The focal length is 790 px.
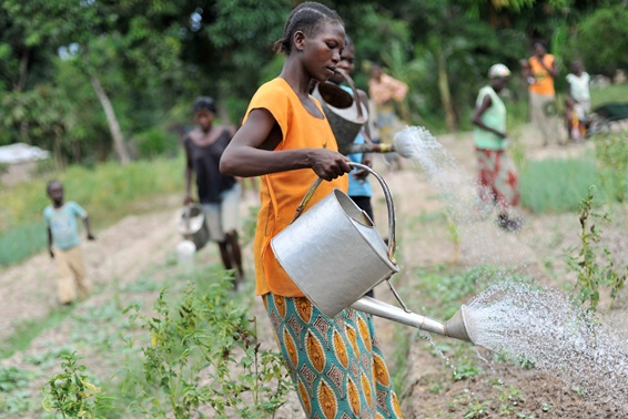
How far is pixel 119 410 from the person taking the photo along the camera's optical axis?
406cm

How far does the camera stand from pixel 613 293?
3180 millimetres

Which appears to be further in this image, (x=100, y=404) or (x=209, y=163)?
(x=209, y=163)

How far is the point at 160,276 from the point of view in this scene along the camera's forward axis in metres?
7.61

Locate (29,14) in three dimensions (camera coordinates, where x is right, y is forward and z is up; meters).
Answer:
(-4.07, 11.29, 2.78)

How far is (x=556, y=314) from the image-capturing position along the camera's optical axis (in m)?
3.28

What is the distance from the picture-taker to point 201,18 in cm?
1034

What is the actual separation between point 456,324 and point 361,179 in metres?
1.67

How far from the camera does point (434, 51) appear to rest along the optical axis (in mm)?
17965

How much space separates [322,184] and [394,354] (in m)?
2.44

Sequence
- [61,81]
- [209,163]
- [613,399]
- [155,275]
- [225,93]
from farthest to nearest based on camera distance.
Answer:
[61,81], [225,93], [155,275], [209,163], [613,399]

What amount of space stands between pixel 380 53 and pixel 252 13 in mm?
11283

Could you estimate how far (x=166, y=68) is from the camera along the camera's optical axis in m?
13.5

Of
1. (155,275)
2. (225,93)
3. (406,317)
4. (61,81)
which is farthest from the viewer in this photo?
(61,81)

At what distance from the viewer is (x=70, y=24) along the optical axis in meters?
8.58

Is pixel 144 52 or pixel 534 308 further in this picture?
pixel 144 52

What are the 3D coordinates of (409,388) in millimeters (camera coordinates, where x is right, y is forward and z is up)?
(453, 3747, -846)

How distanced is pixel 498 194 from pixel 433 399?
340 centimetres

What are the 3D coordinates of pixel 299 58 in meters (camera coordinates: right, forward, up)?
(-0.04, 2.34, 0.45)

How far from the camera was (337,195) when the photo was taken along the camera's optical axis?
7.24ft

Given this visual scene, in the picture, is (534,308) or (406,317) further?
(534,308)

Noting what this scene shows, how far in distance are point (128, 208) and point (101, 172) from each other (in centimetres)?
240

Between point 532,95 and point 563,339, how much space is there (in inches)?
333
